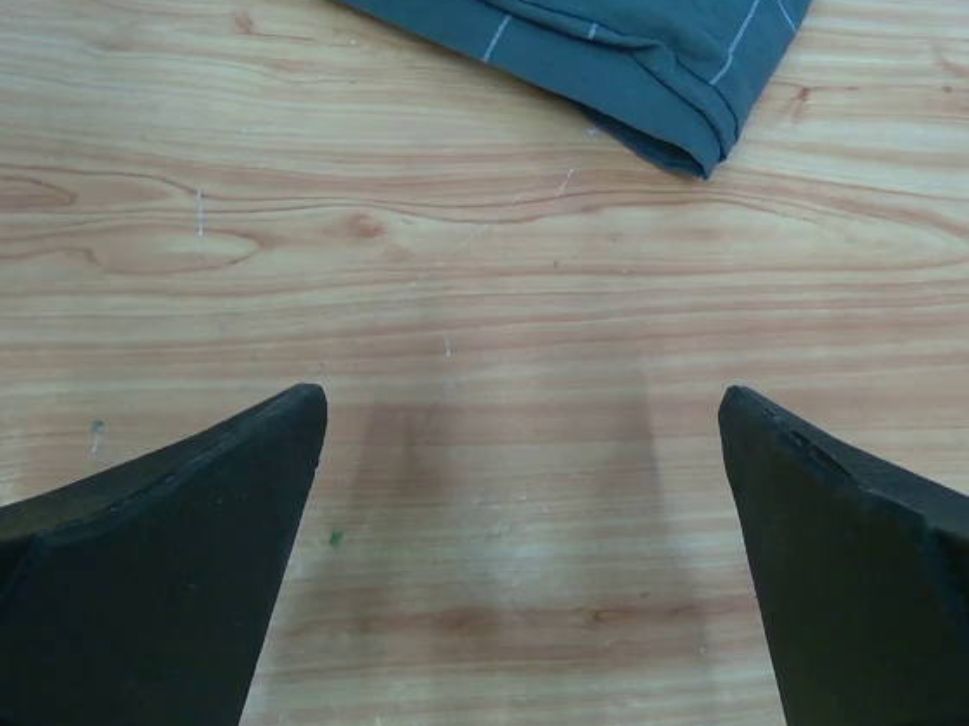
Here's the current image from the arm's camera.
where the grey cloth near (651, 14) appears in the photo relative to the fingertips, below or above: Above.
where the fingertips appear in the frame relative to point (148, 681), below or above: Above.
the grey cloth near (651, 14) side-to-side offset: 4 centimeters to the right.
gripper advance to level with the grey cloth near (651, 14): 13 centimeters.
